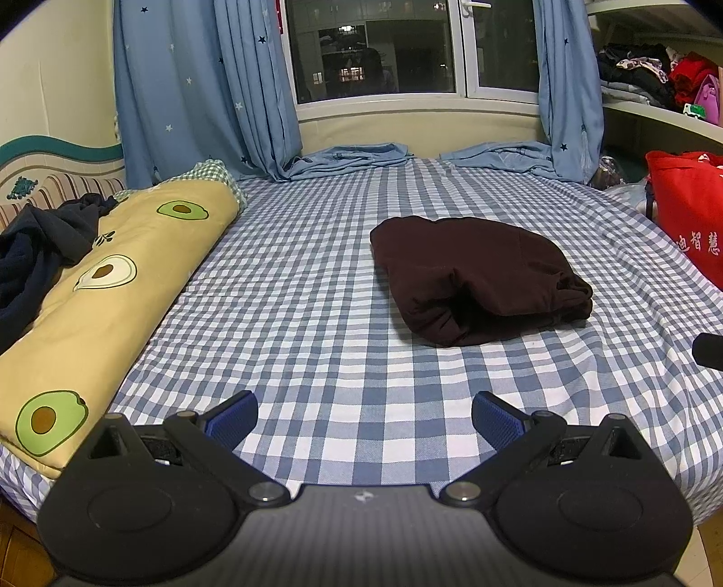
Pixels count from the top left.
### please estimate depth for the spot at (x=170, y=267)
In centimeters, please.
Its depth is about 62.5 cm.

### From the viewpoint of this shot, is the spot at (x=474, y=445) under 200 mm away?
No.

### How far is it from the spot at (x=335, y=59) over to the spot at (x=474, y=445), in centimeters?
Looks like 169.1 cm.

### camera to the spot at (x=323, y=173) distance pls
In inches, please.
Roughly 51.9 in.

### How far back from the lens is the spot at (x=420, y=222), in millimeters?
Depth: 665 mm.

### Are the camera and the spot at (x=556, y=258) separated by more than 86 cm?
No.

